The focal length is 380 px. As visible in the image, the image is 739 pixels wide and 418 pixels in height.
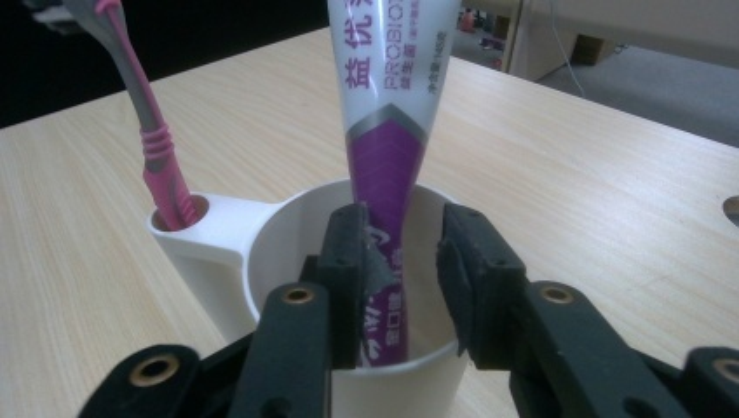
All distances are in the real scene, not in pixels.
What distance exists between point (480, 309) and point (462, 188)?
22.4cm

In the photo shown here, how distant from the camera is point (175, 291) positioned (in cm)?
22.8

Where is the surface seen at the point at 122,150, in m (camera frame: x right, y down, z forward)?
(-0.225, -0.053, 0.344)

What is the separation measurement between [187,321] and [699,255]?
31.1 cm

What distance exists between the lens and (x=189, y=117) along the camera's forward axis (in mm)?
384

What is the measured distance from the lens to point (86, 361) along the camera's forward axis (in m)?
0.198

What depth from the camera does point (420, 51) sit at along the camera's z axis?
0.330 ft

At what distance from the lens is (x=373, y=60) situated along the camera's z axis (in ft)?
0.328

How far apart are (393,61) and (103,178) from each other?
12.28 inches

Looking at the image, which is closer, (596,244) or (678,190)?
(596,244)

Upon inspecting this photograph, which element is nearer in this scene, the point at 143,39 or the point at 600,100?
the point at 143,39

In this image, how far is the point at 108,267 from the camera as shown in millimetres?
244

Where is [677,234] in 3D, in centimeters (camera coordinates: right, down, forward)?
(20.3, 1.7, 24.7)

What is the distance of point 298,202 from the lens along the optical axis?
13.7cm

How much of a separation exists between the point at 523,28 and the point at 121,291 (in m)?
1.798

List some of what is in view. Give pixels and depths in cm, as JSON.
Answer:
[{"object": "toothpaste tube", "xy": [393, 105], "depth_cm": 10.3}, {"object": "pink toothbrush", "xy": [161, 157], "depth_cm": 11.6}]

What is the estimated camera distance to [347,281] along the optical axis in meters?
0.070

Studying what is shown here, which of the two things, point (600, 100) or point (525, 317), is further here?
point (600, 100)
